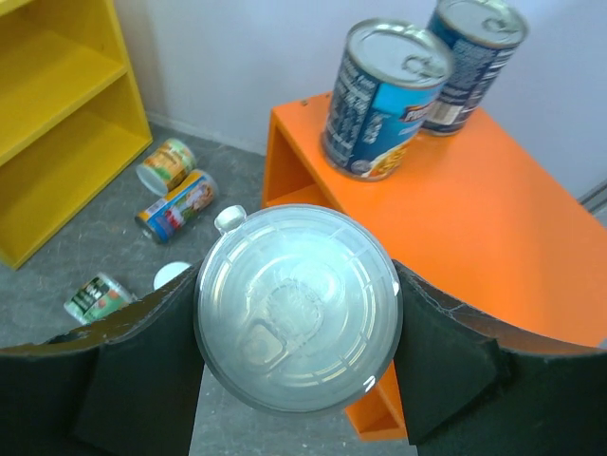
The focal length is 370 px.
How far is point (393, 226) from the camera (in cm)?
33.5
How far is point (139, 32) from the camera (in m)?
0.646
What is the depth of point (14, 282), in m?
0.591
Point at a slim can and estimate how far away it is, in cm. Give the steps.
Pixel: (163, 218)
Endpoints: (168, 193), (189, 220)
Size in the image = √((189 − 168)² + (220 − 193)²) = 34 px
True size ≈ 5.7 cm
Depth = focal length × true size ÷ size in the image = 370 × 5.7 ÷ 34 = 62.0 cm
